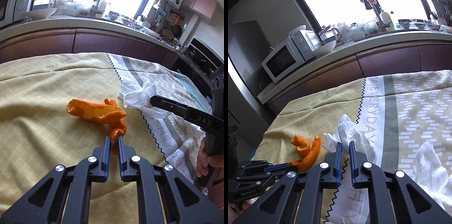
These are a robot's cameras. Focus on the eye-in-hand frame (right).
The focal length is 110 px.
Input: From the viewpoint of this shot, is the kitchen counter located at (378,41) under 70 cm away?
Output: yep
